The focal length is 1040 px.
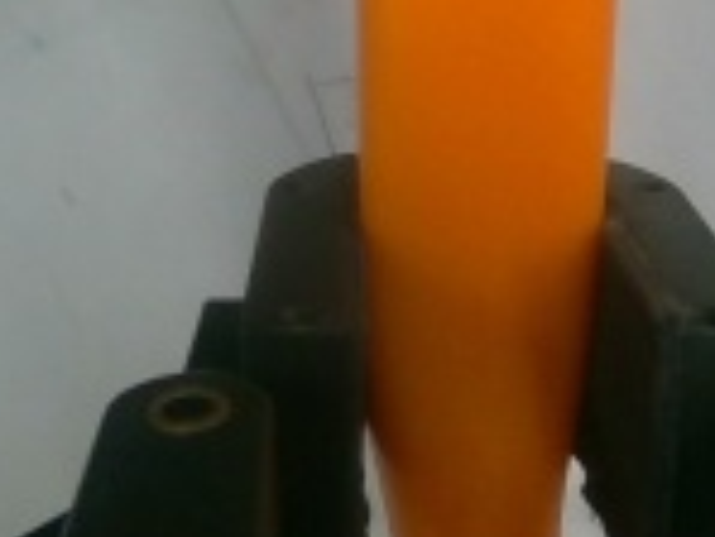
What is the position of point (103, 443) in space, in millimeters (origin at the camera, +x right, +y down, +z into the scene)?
(-17, 11, 70)

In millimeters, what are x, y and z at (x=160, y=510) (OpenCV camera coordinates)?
(-12, 14, 63)

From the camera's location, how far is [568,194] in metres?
0.09

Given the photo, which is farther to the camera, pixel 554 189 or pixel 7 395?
pixel 7 395

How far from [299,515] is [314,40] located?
0.526ft

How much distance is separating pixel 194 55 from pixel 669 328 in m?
0.17

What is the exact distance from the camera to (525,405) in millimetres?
93

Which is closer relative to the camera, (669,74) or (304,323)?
(304,323)

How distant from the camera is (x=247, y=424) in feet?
0.23

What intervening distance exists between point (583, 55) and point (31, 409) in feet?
0.52

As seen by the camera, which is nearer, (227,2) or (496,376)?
(496,376)

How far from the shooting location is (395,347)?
9.3 centimetres

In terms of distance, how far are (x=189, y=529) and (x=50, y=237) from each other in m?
0.17

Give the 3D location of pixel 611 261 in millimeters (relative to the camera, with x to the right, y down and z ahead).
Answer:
(22, -1, 88)

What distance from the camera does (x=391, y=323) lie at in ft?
0.30

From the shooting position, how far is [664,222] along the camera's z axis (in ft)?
0.30

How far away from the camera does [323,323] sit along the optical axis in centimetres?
7.8

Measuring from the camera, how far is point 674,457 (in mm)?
78

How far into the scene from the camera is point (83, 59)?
0.761ft

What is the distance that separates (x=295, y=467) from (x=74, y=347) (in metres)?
0.15
